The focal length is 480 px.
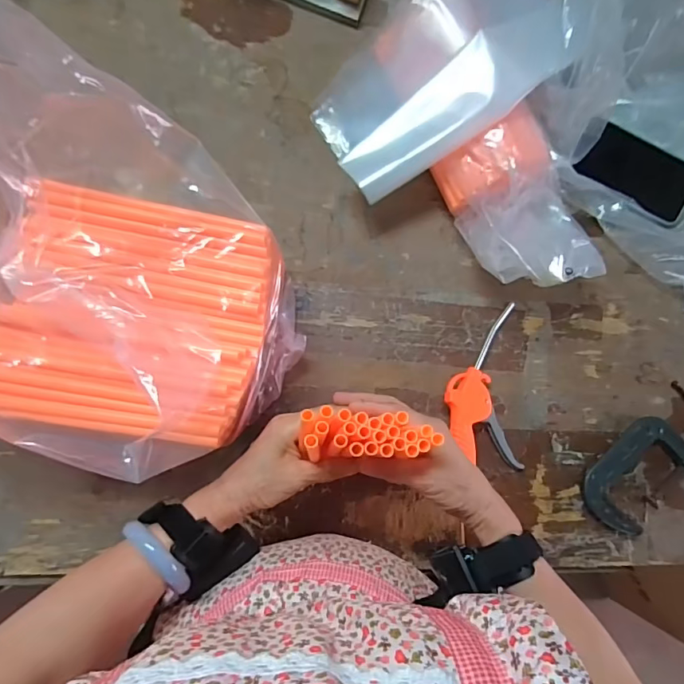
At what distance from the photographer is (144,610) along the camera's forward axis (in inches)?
13.59

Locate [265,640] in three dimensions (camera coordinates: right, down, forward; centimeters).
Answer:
(-4.1, 16.2, 24.4)

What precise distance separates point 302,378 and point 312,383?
0.041 feet

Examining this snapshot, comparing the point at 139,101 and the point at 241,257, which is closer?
the point at 139,101

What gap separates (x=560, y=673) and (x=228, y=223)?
1.286 feet

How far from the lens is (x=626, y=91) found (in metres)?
0.586

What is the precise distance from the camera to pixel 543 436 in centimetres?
54.5

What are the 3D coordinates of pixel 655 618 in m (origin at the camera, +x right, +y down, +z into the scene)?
(0.744, 0.654, 1.003)

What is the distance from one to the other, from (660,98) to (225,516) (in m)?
0.694

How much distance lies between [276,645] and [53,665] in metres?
0.162

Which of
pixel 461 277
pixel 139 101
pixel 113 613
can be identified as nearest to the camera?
pixel 113 613

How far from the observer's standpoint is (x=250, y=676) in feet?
0.675

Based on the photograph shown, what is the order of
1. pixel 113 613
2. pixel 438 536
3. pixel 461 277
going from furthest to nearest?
pixel 461 277
pixel 438 536
pixel 113 613

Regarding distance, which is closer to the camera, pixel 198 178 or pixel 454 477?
pixel 454 477

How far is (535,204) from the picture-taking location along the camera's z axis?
22.07 inches

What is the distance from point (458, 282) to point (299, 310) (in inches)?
7.66

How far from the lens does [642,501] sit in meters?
0.528

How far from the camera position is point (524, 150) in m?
0.537

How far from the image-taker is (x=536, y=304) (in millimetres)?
576

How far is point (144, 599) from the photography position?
0.347 m

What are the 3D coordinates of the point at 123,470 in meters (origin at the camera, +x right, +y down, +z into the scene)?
(-0.160, 0.097, 0.358)

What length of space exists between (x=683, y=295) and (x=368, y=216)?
1.301ft
